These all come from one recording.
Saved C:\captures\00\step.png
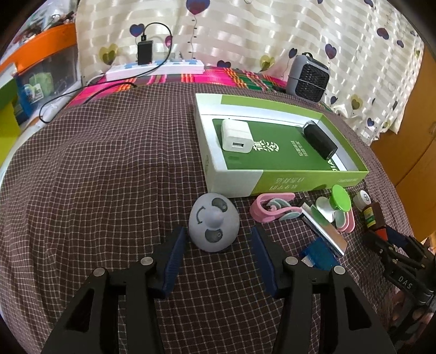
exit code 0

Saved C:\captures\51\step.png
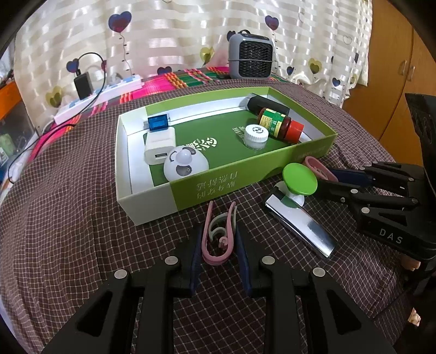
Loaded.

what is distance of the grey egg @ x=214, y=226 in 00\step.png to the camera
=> About 11.4 cm.
